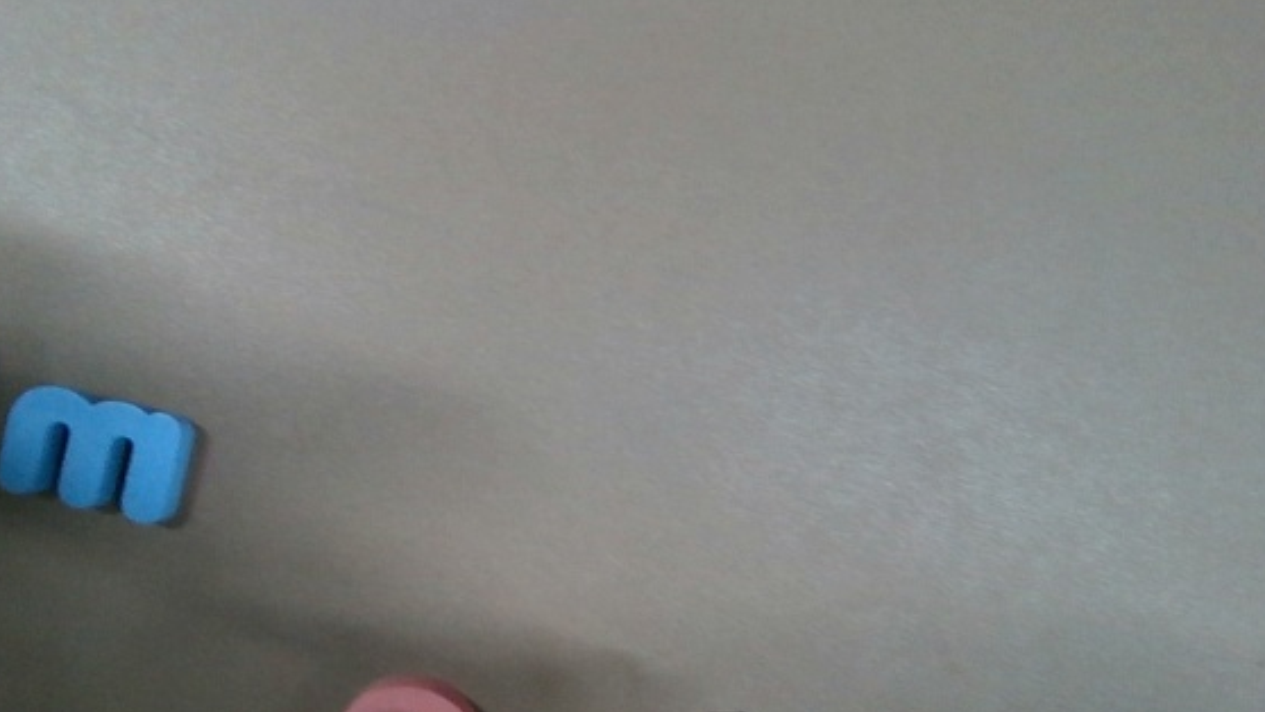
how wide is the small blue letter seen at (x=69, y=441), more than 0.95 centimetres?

yes

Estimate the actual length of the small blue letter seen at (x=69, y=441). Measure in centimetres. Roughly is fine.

4 centimetres

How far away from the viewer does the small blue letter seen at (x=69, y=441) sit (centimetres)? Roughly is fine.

19 centimetres

